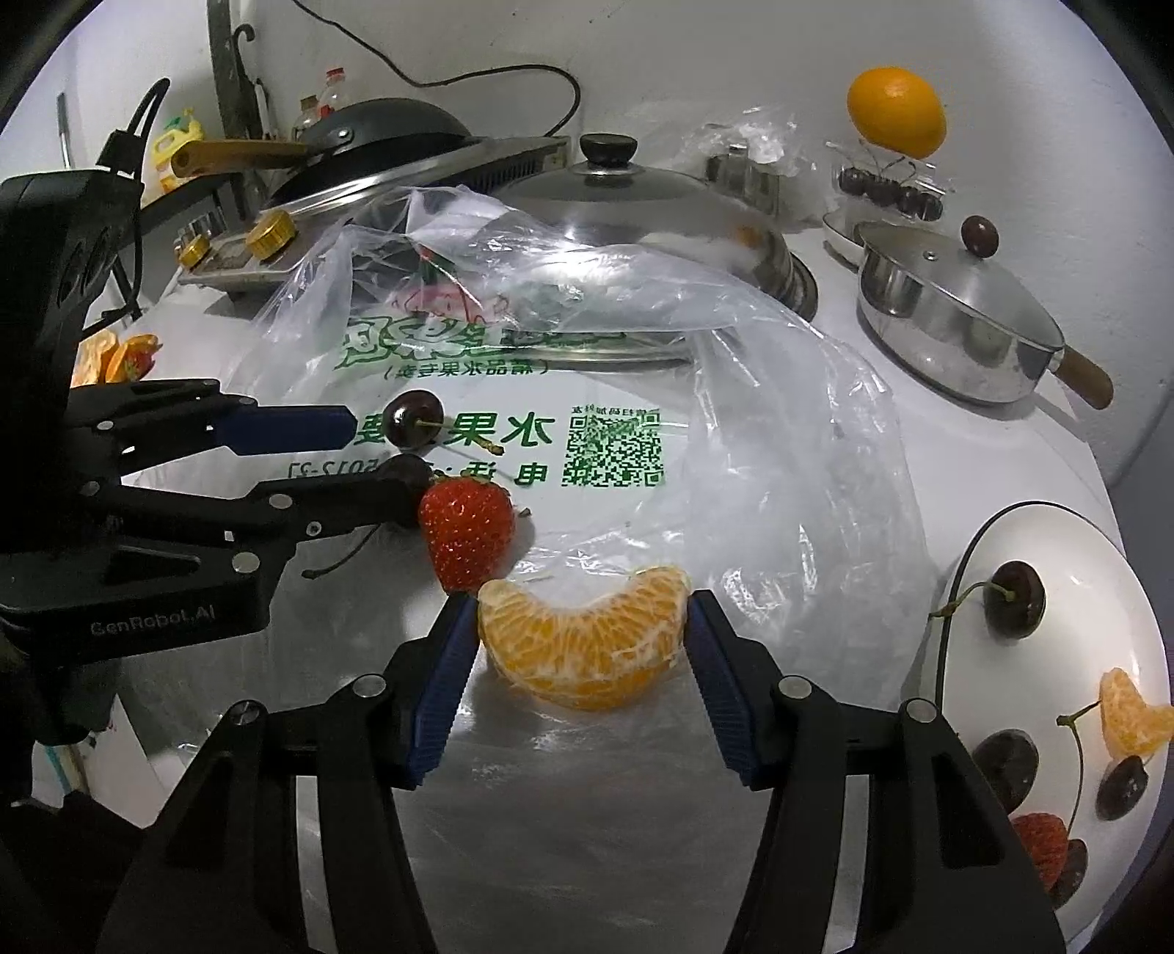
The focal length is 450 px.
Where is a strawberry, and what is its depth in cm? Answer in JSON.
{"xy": [467, 514], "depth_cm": 14.0}
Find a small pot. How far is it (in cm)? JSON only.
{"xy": [952, 312], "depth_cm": 17.3}
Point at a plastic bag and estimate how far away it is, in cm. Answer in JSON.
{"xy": [601, 829], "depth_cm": 9.4}
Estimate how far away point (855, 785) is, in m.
0.09
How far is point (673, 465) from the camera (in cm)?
18.1
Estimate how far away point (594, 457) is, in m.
0.19
